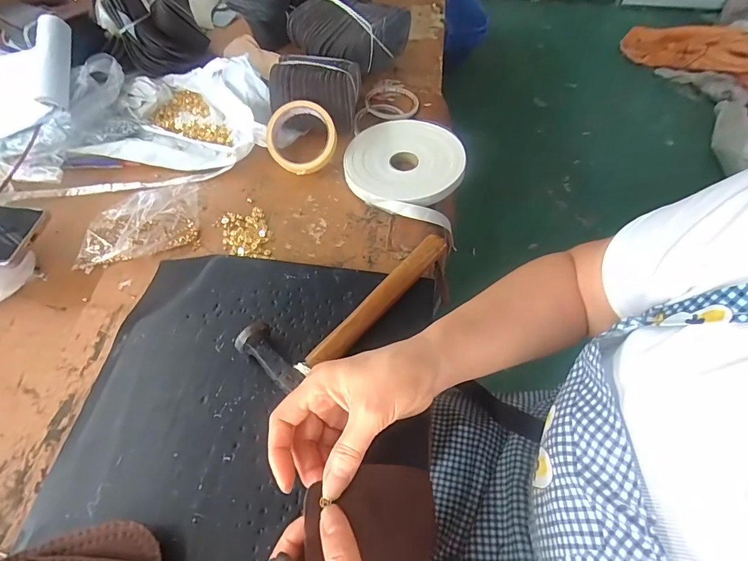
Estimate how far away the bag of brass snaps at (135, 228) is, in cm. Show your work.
Opposite edges: (81, 244), (199, 210)
True span: about 15.1 cm
Span in pixels = sqrt((199 - 81)^2 + (244 - 210)^2) = 123 px
Focal length: about 410 px
Depth = focal length * true span / span in pixels = 410 * 15.1 / 123 = 50.3 cm
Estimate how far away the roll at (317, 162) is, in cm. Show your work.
Opposite edges: (301, 100), (301, 175)
True span: about 10.4 cm
Span in pixels = 175 - 100 = 75 px
Depth = focal length * true span / span in pixels = 410 * 10.4 / 75 = 56.9 cm
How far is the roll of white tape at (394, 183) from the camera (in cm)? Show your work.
Opposite edges: (450, 131), (450, 246)
True span: about 15.7 cm
Span in pixels = 246 - 131 = 115 px
Depth = focal length * true span / span in pixels = 410 * 15.7 / 115 = 56.0 cm
